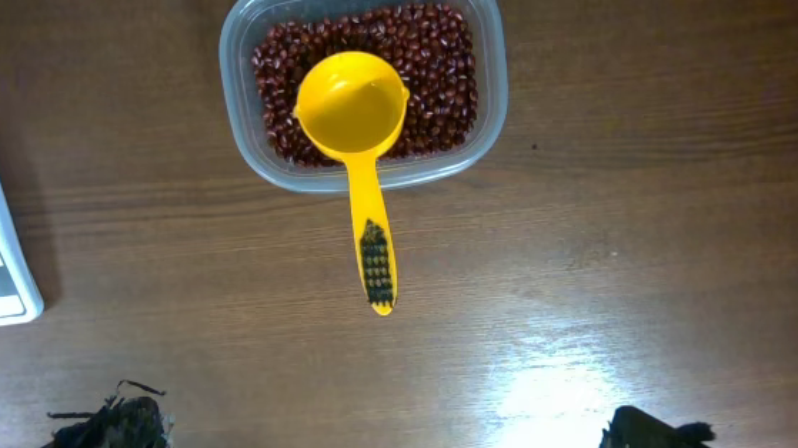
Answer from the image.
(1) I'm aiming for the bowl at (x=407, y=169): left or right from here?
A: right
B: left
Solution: A
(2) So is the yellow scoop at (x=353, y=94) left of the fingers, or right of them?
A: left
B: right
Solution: A
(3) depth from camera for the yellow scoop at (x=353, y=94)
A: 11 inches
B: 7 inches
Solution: A
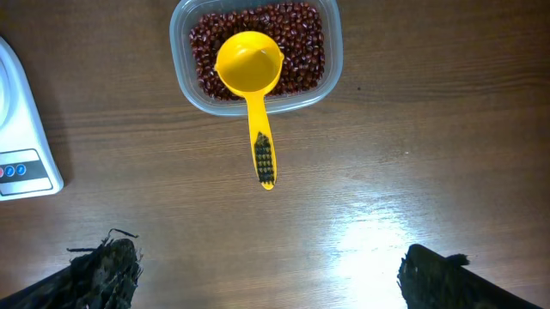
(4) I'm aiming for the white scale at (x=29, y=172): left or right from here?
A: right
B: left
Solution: B
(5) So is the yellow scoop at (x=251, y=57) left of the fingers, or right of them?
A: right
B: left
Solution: B
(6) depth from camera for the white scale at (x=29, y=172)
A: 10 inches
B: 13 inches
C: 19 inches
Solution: B
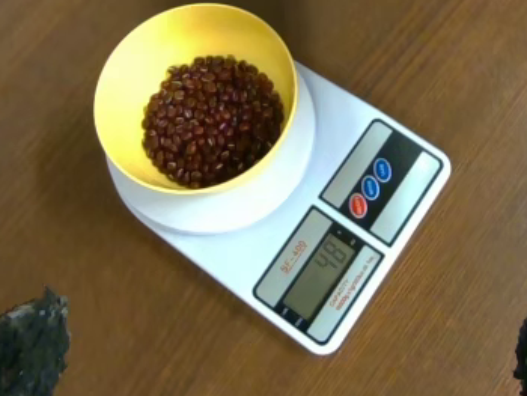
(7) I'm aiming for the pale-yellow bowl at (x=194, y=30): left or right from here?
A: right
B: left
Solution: B
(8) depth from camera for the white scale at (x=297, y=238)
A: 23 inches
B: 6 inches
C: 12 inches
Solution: C
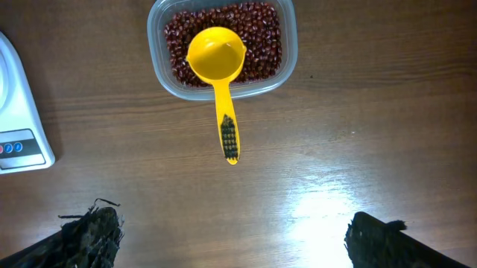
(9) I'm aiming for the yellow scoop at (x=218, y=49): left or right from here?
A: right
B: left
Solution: B
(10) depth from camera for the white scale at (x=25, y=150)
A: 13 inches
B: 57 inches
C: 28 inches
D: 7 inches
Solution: A
